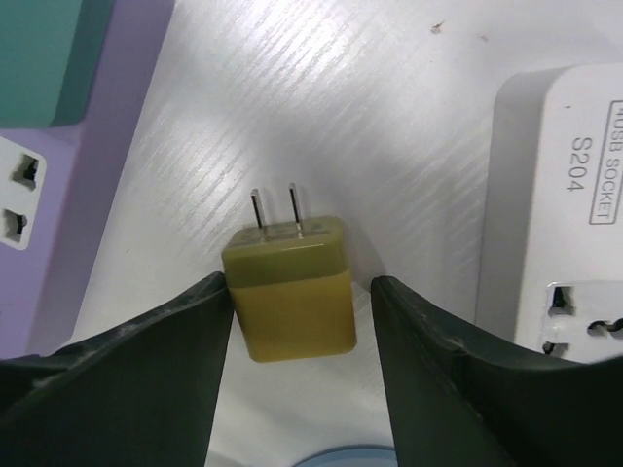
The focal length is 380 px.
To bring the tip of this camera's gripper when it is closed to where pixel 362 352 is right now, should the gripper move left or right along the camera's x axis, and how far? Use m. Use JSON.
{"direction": "right", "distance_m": 0.025}

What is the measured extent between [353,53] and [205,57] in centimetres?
4.9

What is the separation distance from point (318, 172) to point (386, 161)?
24mm

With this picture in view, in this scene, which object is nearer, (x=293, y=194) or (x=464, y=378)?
(x=464, y=378)

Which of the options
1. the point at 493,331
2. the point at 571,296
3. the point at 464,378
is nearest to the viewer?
the point at 464,378

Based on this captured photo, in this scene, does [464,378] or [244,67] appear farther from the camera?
[244,67]

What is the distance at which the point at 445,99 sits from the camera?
0.127 metres

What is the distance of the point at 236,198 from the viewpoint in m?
0.142

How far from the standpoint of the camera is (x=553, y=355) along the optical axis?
0.122 meters

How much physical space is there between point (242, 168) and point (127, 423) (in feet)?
0.304

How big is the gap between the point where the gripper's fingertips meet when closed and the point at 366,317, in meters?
0.031

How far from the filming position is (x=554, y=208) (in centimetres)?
10.6

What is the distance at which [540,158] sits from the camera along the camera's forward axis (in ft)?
0.335

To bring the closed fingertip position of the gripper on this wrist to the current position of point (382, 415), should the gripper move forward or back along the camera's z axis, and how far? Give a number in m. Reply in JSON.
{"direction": "forward", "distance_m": 0.019}

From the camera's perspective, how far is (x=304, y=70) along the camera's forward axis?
0.416 feet

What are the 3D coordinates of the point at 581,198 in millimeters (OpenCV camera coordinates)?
(75, -9, 104)

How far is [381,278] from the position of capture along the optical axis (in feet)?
0.439

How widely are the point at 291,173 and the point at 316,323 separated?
0.053 m

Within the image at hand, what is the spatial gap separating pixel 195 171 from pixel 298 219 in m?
0.042

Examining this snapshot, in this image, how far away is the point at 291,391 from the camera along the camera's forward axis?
0.549 feet

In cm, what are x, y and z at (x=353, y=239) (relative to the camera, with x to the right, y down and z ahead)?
(1.7, 0.4, 14.4)

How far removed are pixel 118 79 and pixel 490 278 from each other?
0.454 feet

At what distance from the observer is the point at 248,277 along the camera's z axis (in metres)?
0.124

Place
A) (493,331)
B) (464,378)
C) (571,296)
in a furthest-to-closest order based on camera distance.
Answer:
(493,331) → (571,296) → (464,378)

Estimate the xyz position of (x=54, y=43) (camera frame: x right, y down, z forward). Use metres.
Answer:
(-0.058, -0.042, 0.085)

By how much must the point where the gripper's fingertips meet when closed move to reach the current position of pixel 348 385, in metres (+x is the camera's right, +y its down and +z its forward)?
(0.020, 0.048, 0.015)

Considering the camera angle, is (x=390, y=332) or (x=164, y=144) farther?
(x=164, y=144)
